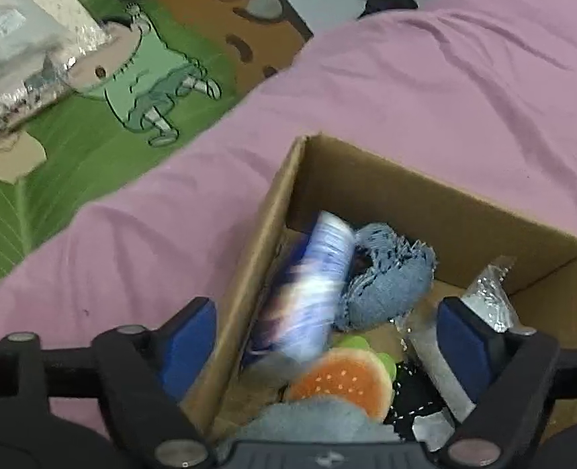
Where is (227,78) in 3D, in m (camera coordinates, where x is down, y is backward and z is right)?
(-0.276, -0.859, -0.112)

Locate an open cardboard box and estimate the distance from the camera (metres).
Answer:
(475,203), 0.205 metres

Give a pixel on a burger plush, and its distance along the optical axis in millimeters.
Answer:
[344, 384], 223 millimeters

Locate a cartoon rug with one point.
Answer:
(146, 89)

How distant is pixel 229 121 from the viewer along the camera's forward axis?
0.312 m

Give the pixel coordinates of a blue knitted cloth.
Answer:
(387, 277)

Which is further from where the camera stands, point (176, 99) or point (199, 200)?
point (176, 99)

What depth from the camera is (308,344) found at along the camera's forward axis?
0.200m

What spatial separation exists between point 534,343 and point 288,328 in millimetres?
120

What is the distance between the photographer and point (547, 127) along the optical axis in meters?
0.343

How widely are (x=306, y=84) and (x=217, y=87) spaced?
561 mm

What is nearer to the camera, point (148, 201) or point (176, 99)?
point (148, 201)

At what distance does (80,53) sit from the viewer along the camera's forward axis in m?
0.809

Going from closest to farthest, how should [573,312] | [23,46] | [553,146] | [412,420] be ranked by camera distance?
[573,312] < [412,420] < [553,146] < [23,46]

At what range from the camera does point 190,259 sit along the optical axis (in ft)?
0.847

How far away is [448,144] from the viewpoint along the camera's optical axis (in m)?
0.319

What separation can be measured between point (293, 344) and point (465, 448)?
0.454 ft

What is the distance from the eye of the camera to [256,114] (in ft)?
1.015

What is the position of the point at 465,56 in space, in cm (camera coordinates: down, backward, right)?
(-13.5, -34.9, 13.5)

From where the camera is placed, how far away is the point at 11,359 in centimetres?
8.6

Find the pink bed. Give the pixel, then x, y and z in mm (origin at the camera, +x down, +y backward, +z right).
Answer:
(535, 89), at (-116, -358, 200)

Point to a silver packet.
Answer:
(488,300)

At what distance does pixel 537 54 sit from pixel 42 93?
742mm
